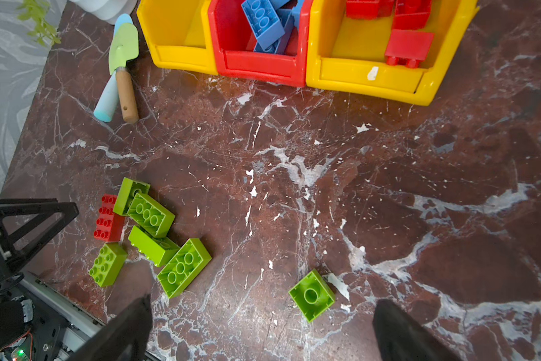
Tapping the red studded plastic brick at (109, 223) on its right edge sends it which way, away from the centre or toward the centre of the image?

Away from the centre.

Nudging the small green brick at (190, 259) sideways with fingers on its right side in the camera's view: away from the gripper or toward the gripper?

Away from the gripper.

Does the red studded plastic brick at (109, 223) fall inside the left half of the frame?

Yes.

